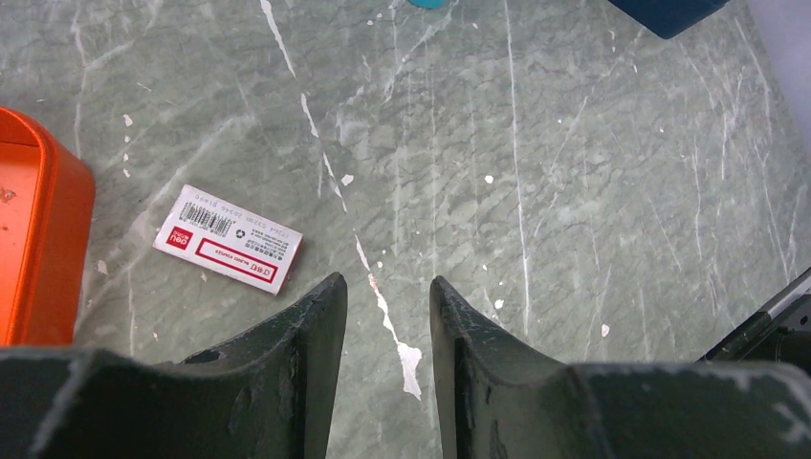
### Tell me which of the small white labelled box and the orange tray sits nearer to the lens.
Looking at the small white labelled box and the orange tray, the camera sits closer to the orange tray.

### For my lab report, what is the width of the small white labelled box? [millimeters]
The span of the small white labelled box from edge to edge is 37 mm.

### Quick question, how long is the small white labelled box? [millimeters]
At full length, the small white labelled box measures close to 69 mm.

